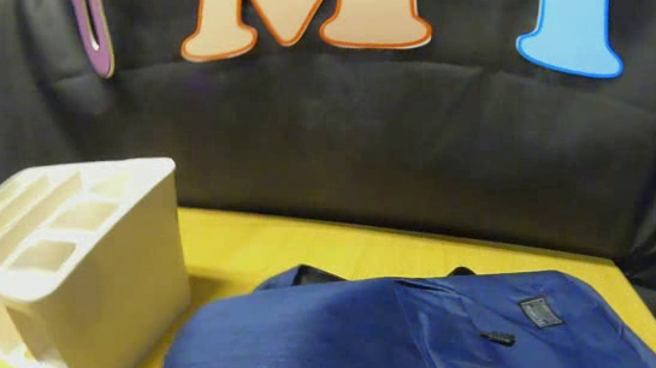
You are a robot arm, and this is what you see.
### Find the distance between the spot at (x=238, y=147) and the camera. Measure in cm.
66.3 cm

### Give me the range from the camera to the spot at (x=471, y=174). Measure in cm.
57.1 cm

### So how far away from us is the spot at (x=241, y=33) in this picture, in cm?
56.4 cm

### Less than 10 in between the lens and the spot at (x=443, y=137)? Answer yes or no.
No

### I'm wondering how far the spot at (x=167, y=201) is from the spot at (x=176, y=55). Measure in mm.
381 mm

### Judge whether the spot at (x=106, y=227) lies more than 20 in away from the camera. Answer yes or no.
No

